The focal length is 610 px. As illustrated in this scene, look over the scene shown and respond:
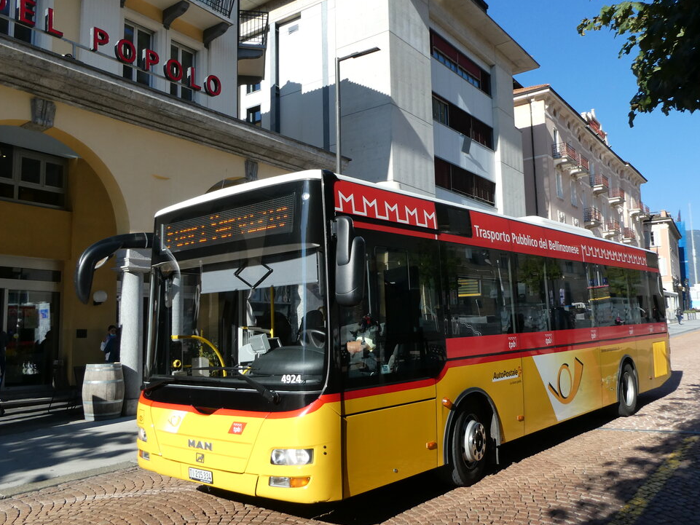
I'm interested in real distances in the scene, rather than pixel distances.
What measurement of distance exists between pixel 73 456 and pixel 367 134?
47.6ft

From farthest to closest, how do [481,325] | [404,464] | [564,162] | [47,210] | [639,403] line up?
1. [564,162]
2. [47,210]
3. [639,403]
4. [481,325]
5. [404,464]

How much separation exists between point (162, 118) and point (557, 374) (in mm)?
9348

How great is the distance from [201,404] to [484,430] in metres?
2.99

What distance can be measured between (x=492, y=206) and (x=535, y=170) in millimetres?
11963

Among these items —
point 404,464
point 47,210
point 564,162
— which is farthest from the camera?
point 564,162

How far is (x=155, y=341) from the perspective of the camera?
5.89 metres

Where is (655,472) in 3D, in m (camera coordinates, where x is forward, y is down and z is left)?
(6.33, 2.20, -3.19)

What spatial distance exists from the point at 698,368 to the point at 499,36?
52.6 feet

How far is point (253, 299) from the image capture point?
16.9ft

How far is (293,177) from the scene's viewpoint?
5074 mm

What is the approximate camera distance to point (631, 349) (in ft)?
34.3

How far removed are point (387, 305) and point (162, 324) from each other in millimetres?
2193

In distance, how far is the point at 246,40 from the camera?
25.0 metres

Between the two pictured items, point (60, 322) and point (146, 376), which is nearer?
point (146, 376)

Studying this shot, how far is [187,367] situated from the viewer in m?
5.57

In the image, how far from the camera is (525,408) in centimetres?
716

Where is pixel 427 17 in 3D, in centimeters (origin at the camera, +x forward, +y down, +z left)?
(2250, -893, -285)

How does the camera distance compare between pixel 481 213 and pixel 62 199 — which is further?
pixel 62 199

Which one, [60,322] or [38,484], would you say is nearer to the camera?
[38,484]

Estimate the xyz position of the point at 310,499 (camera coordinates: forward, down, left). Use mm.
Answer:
(4549, 1760, 291)

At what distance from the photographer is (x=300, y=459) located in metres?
4.57

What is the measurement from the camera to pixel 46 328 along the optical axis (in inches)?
619
